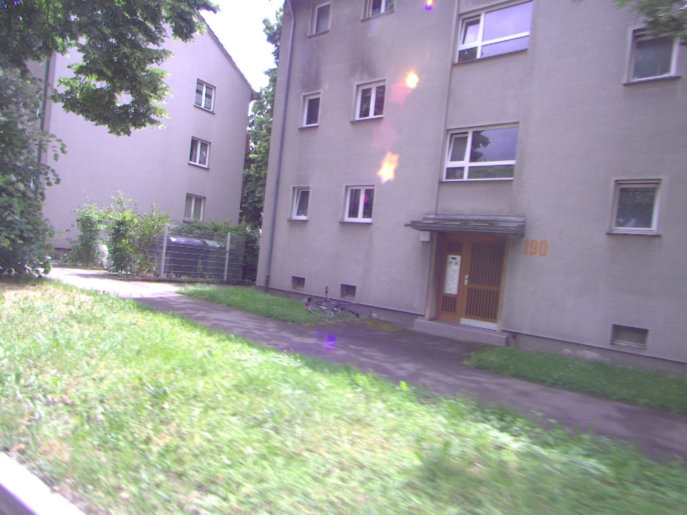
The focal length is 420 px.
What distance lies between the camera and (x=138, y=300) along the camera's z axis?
9.40 metres

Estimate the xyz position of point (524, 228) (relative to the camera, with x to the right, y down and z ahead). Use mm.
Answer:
(3797, -584, 8955)

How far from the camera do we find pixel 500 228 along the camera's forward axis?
8679mm

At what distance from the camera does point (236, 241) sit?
15766 mm

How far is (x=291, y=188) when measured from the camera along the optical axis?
13.3m

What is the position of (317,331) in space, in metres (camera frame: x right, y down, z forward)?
(-0.51, 1.44, 8.48)

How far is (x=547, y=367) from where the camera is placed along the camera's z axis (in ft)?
22.9

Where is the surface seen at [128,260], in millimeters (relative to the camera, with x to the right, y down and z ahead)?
(-6884, 92, 13528)

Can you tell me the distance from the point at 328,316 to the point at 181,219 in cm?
1340

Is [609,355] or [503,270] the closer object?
[609,355]

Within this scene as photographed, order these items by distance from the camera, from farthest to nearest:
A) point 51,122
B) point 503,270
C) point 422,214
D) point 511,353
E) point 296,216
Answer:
1. point 51,122
2. point 296,216
3. point 422,214
4. point 503,270
5. point 511,353

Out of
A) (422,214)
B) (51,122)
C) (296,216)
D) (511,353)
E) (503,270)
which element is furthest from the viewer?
(51,122)

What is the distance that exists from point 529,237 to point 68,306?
878 centimetres

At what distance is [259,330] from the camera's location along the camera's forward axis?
317 inches

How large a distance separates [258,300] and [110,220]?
8.14 m

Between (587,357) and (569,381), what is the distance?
8.82 ft

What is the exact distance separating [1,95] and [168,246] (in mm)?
5830

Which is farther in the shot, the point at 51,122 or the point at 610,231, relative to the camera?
the point at 51,122

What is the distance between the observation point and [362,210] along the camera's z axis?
11.8m

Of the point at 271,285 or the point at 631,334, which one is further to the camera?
the point at 271,285

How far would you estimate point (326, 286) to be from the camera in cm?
1216

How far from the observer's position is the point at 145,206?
1928 cm

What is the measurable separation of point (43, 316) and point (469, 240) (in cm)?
860
